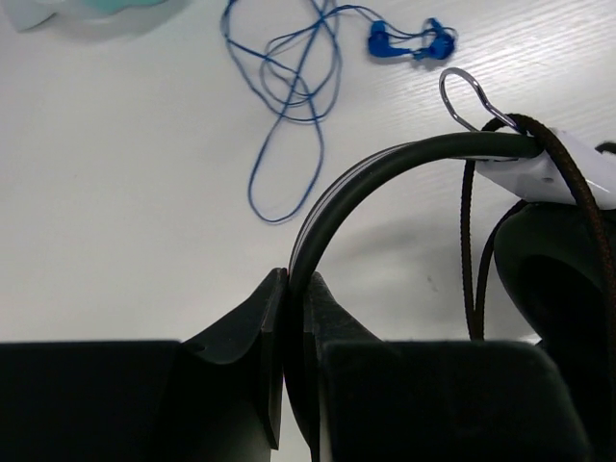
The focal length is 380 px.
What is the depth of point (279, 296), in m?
0.11
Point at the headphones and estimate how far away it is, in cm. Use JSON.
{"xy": [441, 47], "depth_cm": 24.5}
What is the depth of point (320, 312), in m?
0.10
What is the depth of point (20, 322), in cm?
36.7
